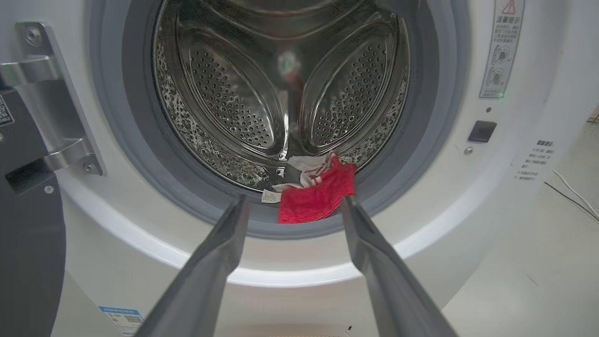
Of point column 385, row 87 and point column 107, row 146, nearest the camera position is point column 107, row 146.
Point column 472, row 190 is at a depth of 235 mm.
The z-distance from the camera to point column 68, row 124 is 207 mm.
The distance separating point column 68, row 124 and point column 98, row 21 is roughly 102 mm.
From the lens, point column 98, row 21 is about 167 mm away.
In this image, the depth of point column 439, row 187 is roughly 246 mm.
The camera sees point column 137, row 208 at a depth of 263 mm.
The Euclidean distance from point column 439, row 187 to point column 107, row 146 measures 350 mm.
